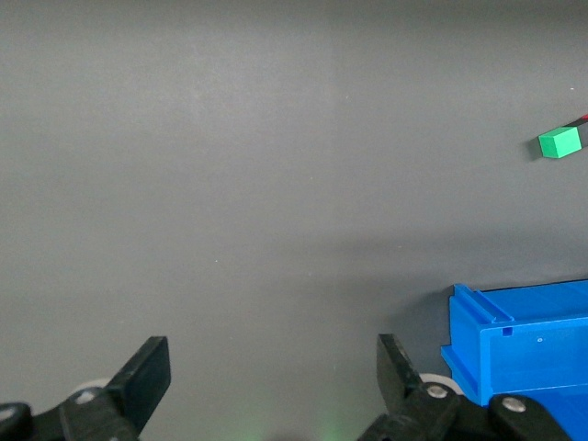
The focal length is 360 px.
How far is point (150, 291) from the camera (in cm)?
61.4
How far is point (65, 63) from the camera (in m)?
0.543
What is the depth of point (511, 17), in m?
0.527
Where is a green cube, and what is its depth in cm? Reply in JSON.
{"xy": [558, 142], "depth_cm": 52.9}
